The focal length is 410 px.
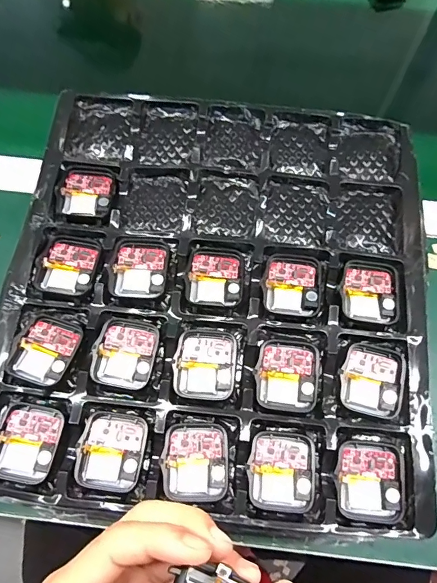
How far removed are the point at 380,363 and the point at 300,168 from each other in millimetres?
153

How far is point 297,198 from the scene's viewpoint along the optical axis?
0.30 m

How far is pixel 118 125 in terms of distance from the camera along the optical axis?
1.080 ft

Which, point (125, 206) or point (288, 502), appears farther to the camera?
point (125, 206)

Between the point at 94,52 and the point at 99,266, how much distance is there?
1.16 meters

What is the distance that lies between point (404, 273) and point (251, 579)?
7.97 inches

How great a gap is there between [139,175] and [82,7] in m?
1.09

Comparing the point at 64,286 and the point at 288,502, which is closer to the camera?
the point at 288,502

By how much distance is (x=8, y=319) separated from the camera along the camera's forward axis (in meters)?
0.26

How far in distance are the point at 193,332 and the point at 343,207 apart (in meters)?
0.14

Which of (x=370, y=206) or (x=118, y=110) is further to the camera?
(x=118, y=110)

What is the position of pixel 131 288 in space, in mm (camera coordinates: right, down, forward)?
(-57, -1, 269)

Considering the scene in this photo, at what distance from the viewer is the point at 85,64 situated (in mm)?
1235

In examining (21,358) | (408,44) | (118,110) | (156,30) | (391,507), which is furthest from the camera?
(156,30)

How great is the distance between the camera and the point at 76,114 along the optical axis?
32.9 centimetres

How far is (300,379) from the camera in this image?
247 mm

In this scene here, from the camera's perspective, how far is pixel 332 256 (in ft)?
0.89

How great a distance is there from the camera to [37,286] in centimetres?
26.5

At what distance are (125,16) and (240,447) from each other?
1.26m

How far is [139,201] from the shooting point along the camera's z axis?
0.30 m

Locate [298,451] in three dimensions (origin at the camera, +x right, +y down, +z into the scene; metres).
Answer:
(0.047, 0.094, 0.232)

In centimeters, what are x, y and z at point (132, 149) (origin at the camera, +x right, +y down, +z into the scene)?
(-6.4, -10.4, 31.8)

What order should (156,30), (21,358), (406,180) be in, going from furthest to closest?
(156,30) → (406,180) → (21,358)
